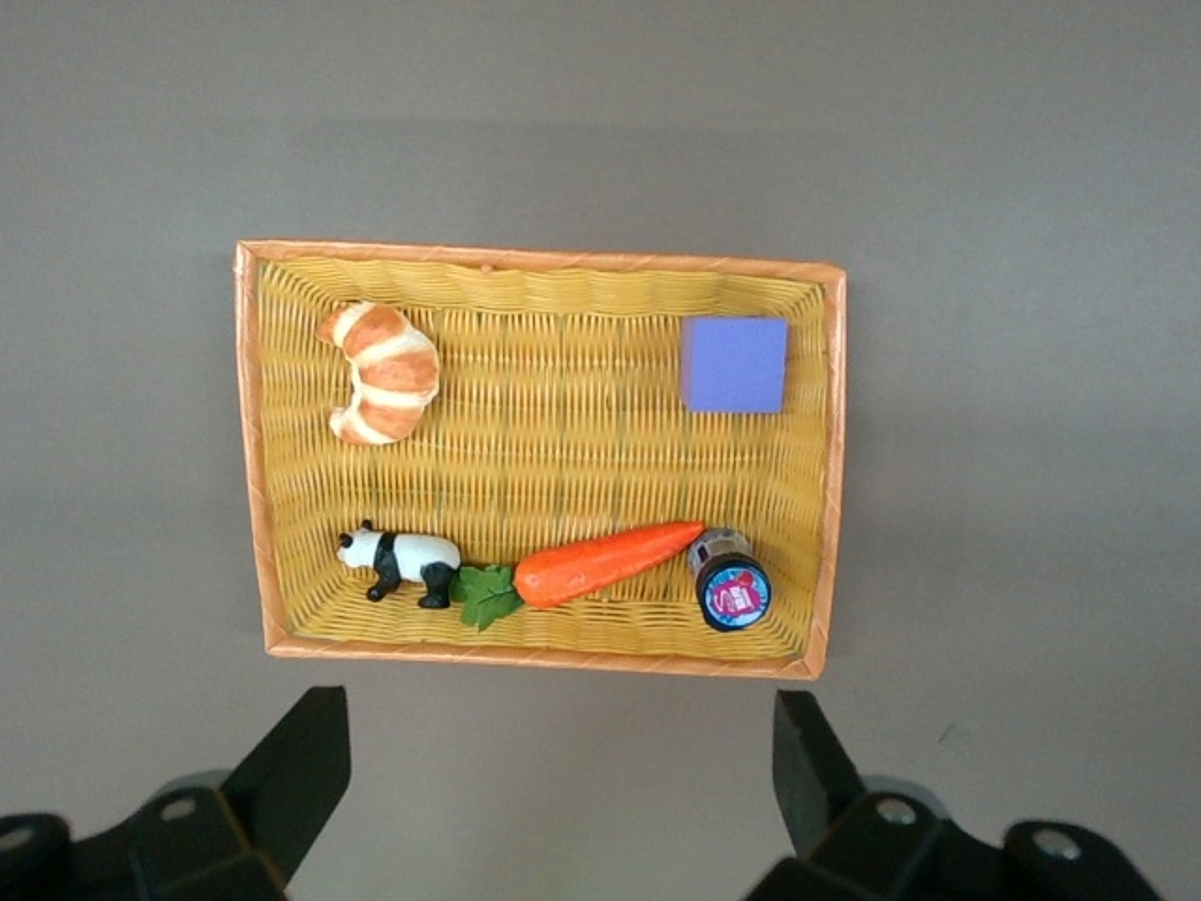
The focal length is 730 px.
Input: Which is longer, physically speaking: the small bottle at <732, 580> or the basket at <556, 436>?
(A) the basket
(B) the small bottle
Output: A
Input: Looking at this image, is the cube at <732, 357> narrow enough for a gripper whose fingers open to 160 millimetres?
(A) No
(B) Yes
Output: B
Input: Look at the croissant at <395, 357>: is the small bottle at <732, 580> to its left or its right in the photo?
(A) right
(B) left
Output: A
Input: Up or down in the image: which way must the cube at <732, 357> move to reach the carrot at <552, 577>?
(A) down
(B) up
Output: A
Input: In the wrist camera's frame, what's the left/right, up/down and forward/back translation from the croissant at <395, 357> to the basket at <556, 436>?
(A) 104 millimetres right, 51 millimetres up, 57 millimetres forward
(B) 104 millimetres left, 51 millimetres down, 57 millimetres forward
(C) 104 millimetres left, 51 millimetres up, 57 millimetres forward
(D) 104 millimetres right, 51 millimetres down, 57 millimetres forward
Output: D
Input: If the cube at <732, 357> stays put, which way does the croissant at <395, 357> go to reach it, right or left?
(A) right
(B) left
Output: A
